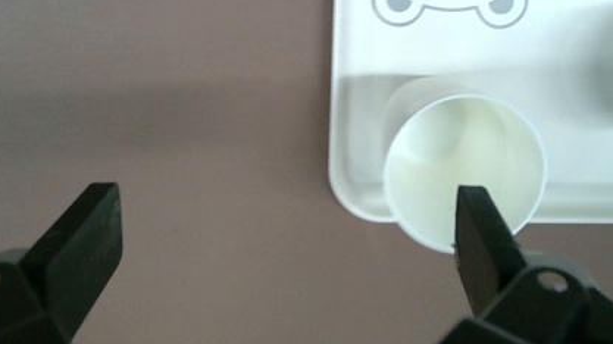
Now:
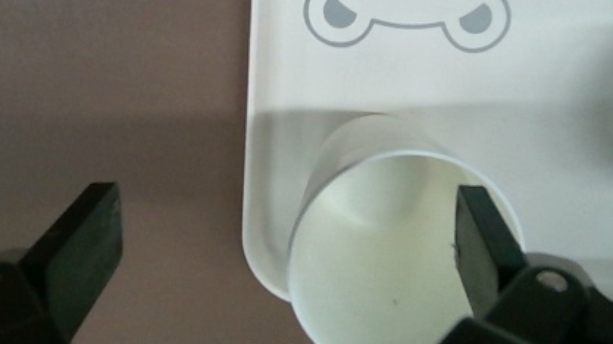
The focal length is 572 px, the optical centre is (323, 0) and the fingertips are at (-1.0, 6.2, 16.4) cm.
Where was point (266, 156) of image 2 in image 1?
[345, 111]
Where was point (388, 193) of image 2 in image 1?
[437, 135]
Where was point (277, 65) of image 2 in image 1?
[352, 41]
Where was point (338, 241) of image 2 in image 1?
[403, 172]
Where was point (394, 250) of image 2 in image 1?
[444, 177]
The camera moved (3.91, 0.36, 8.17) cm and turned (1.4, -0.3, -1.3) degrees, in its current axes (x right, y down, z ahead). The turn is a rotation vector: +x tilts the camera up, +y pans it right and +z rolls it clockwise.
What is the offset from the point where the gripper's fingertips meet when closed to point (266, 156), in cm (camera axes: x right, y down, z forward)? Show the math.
In image 1: (345, 111)
Lens distortion: small
With the camera's turn undone = (345, 111) rotated by (-1.4, 0.3, 1.3) degrees = (345, 126)
Shift in x = 345 - 266 = 79 px
Pixels from centre = 345 - 323 = 22 px
Depth = (focal length * move right - pixels from centre * move ahead) / shift = (572 * 3.91 - 22 * 8.17) / 79 = (2236.52 - 179.74) / 79 = 2056.78 / 79 = 26.0 cm
Right of the camera = (x - centre x) * depth / focal length = (266 - 323) * 26.0 / 572 = -2.6 cm
Down from the camera = (y - centre y) * depth / focal length = (156 - 0) * 26.0 / 572 = 7.1 cm
Offset = (right, down, depth) - fingertips = (-2.6, 7.1, 26.0) - (-1.0, 6.2, 16.4) = (-1.6, 0.9, 9.6) cm
If I closed now, would that point be between the fingertips? no
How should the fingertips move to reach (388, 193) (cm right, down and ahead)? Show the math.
In image 1: (437, 135)
Lens distortion: small
With the camera's turn undone = (437, 135) rotated by (-1.4, 0.3, 1.3) degrees = (438, 153)
Shift in x = 438 - 388 = 50 px
Pixels from centre = 438 - 323 = 115 px
Depth = (focal length * move right - pixels from centre * move ahead) / shift = (572 * 3.91 - 115 * 8.17) / 50 = (2236.52 - 939.55) / 50 = 1296.97 / 50 = 25.9 cm
Right of the camera = (x - centre x) * depth / focal length = (388 - 323) * 25.9 / 572 = 2.9 cm
Down from the camera = (y - centre y) * depth / focal length = (193 - 0) * 25.9 / 572 = 8.7 cm
Offset = (right, down, depth) - fingertips = (2.9, 8.7, 25.9) - (-1.0, 6.2, 16.4) = (3.9, 2.5, 9.5) cm
If I closed now, would that point be between the fingertips? no
